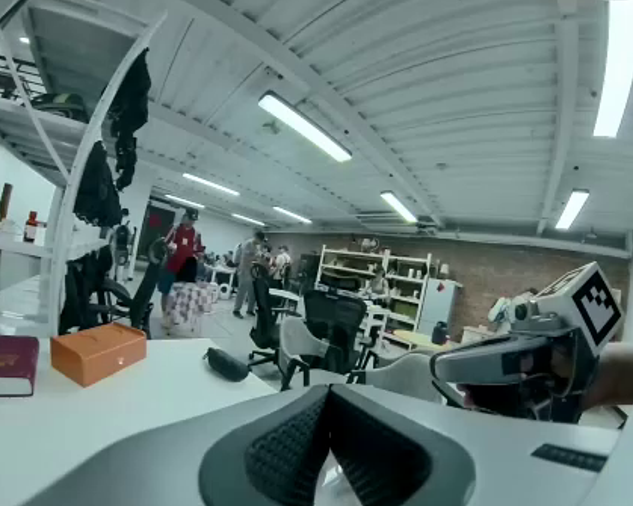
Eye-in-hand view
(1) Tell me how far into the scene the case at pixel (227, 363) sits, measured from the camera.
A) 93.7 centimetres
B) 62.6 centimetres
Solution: B
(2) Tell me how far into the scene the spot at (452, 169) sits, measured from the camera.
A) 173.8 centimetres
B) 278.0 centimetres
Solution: B
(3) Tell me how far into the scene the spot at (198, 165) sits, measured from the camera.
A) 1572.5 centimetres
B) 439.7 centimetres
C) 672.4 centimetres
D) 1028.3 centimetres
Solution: B
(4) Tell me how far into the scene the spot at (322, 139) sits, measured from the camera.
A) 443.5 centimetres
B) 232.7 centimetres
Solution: B
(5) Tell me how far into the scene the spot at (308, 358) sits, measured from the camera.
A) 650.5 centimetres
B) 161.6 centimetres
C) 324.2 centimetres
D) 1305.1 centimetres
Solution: B
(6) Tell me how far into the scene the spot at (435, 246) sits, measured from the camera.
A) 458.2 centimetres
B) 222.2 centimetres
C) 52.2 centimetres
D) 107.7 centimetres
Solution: A
